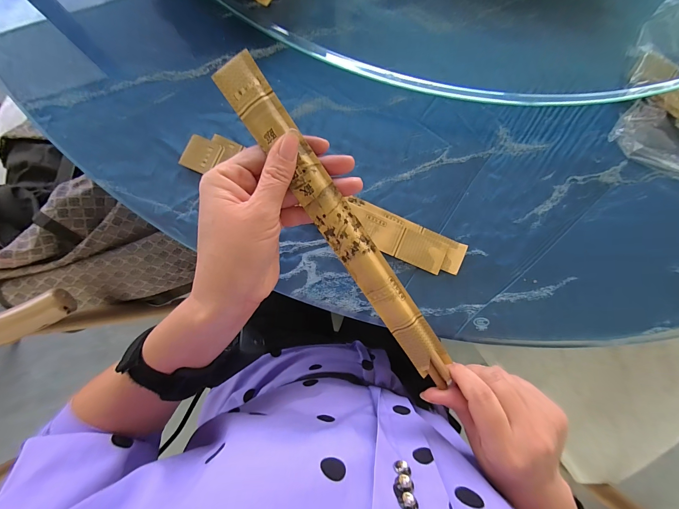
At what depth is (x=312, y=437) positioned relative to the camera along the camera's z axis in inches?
8.61

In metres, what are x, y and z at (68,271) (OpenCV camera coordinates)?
(-0.413, 0.026, 0.470)

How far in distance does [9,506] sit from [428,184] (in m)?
0.387

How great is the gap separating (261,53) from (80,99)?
185mm

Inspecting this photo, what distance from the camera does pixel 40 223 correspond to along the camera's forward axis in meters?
0.446

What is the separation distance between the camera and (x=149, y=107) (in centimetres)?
30.3

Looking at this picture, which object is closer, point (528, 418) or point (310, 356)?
point (528, 418)

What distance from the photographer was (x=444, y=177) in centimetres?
30.6

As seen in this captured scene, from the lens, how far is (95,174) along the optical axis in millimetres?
294

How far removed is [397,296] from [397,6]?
29.8 centimetres

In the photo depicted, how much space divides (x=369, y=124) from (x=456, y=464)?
11.88 inches

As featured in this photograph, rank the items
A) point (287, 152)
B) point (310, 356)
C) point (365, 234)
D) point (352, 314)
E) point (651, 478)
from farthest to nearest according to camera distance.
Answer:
point (651, 478) → point (310, 356) → point (352, 314) → point (365, 234) → point (287, 152)

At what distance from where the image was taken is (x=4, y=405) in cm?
99.6

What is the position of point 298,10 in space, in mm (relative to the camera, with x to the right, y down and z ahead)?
(-41, -241, 304)

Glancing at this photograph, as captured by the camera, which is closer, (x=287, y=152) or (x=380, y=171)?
(x=287, y=152)

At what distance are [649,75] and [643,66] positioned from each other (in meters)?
0.011

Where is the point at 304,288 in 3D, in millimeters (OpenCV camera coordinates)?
(-33, 32, 292)

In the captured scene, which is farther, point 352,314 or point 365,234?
point 352,314

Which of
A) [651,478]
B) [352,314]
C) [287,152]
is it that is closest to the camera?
[287,152]

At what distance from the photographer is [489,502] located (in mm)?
198

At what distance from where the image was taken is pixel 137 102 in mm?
305

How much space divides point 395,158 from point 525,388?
0.226m

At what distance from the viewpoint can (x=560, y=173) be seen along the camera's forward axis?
30.8 cm
